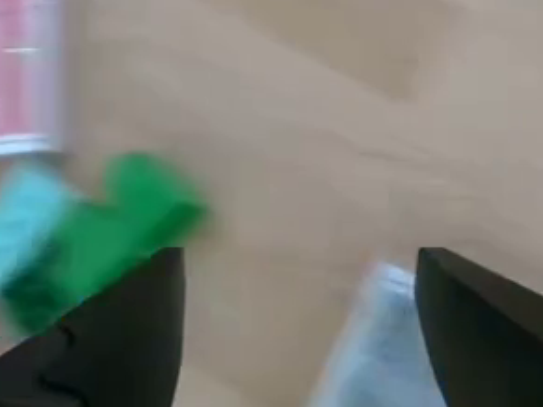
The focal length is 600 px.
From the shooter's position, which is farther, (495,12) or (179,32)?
(179,32)

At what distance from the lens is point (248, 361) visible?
26.1cm

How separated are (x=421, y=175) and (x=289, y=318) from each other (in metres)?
0.081

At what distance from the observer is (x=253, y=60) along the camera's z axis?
0.266 metres

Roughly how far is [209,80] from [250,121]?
2.8 cm

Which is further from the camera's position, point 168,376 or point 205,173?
point 205,173

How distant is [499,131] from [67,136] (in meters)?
0.194

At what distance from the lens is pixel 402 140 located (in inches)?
9.80

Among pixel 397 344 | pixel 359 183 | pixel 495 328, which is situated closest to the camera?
pixel 495 328

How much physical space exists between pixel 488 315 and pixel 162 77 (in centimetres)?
22.3

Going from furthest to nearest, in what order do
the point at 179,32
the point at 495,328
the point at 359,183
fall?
the point at 179,32
the point at 359,183
the point at 495,328

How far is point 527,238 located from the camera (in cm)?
23.6

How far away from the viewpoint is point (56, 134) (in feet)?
0.905

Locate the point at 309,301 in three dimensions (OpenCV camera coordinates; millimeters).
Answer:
(16, 41, 256)

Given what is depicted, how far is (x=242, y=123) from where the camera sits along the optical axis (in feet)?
0.872

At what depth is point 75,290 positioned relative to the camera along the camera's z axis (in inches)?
9.80

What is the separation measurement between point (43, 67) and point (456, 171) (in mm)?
189

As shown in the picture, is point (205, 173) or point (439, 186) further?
point (205, 173)

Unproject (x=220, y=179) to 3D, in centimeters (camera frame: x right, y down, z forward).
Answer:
(-2.3, -1.1, 26.7)

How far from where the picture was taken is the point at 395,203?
0.816ft

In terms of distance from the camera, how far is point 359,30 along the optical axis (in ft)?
0.835

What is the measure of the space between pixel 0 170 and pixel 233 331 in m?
0.143

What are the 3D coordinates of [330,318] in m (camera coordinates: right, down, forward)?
(0.024, 0.047, 0.253)
